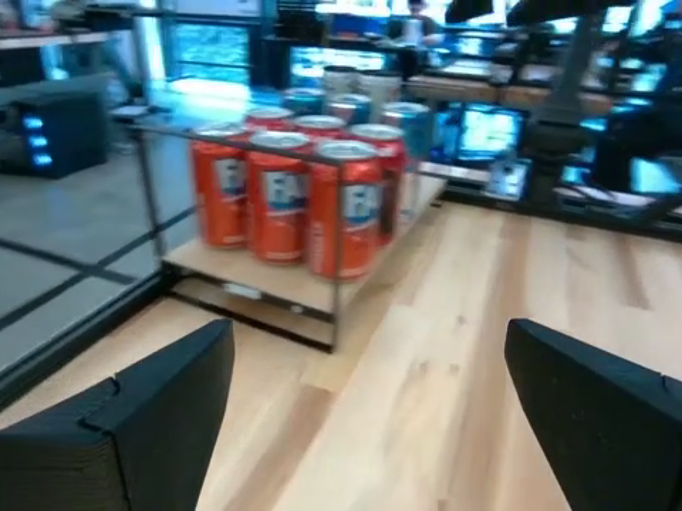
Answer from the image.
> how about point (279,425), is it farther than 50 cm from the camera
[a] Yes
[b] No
[b]
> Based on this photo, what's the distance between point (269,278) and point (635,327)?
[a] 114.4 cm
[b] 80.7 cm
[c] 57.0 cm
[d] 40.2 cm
[d]
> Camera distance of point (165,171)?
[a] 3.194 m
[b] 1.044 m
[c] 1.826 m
[a]
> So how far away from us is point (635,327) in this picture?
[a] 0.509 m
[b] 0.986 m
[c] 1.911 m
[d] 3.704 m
[a]
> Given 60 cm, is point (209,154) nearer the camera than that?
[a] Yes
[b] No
[a]
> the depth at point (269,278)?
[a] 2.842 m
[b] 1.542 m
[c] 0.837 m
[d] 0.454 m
[d]
